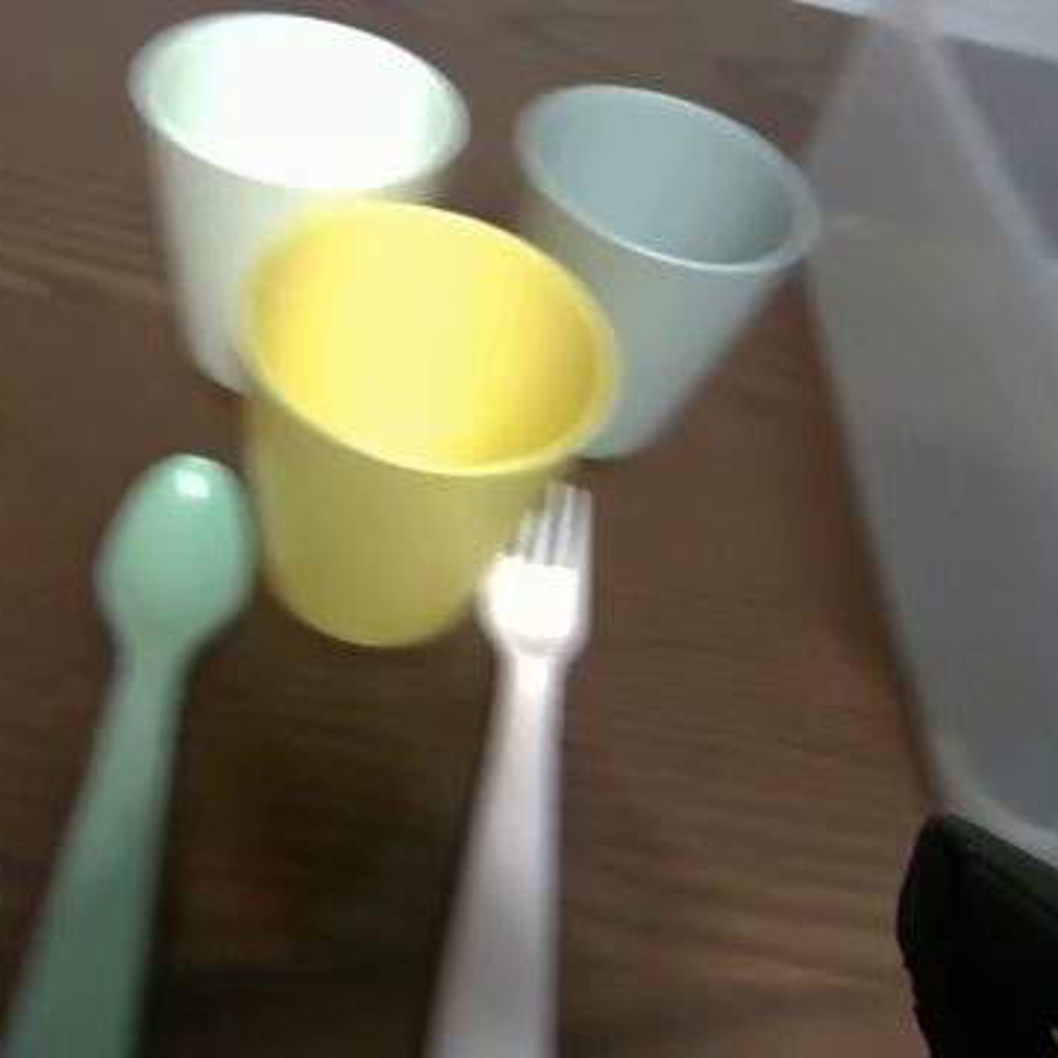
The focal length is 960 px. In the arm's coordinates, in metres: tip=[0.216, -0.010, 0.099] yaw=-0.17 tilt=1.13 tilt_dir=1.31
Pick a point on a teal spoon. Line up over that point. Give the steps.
Teal spoon: at (174, 571)
Where the gripper would land: below the picture
Gap right in the picture ≈ -0.042 m
Gap up in the picture ≈ 0.103 m
Picture right, in the arm's axes = (cos(yaw), sin(yaw)) = (cos(-0.17), sin(-0.17)) = (0.986, -0.169)
Picture up, in the arm's axes = (-sin(yaw), cos(yaw)) = (0.169, 0.986)
Move = gap right * picture right + gap up * picture up = -0.042 * (0.986, -0.169) + 0.103 * (0.169, 0.986) = (-0.024, 0.109) m
Target = tip + move = (0.216, -0.010) + (-0.024, 0.109) = (0.192, 0.099) m
Length of the move = sqrt((-0.024)^2 + 0.109^2) = 0.112 m
Already lined up (within 0.02 m)? 0.112 >= 0.02, so no
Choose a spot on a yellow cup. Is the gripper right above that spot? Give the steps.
Yellow cup: at (430, 348)
Where the gripper would land: below the picture
Gap right in the picture ≈ 0.011 m
Gap up in the picture ≈ 0.148 m
Picture right, in the arm's axes = (cos(yaw), sin(yaw)) = (cos(-0.17), sin(-0.17)) = (0.986, -0.169)
Picture up, in the arm's axes = (-sin(yaw), cos(yaw)) = (0.169, 0.986)
Move = gap right * picture right + gap up * picture up = 0.011 * (0.986, -0.169) + 0.148 * (0.169, 0.986) = (0.036, 0.144) m
Target = tip + move = (0.216, -0.010) + (0.036, 0.144) = (0.252, 0.134) m
Length of the move = sqrt(0.036^2 + 0.144^2) = 0.148 m
Lined up (within 0.02 m)? 0.148 >= 0.02, so no
